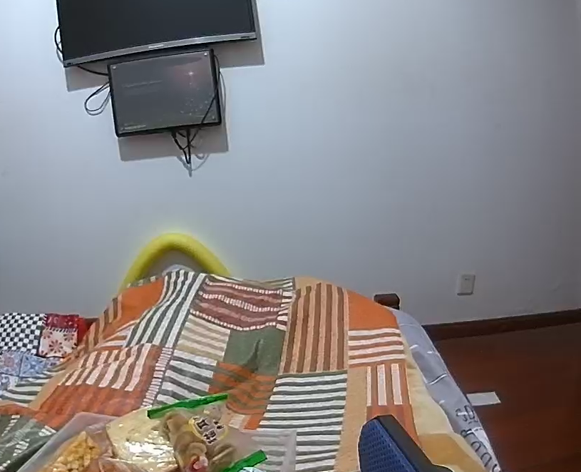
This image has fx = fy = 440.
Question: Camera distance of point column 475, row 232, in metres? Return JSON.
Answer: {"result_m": 1.818}

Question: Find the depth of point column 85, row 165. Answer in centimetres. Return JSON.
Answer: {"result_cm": 156.3}

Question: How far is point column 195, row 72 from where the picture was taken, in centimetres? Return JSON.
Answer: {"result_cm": 146.6}

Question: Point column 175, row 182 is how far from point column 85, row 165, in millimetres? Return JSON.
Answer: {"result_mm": 361}

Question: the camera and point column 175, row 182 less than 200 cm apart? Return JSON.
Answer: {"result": true}

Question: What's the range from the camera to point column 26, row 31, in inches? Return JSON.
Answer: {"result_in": 55.2}

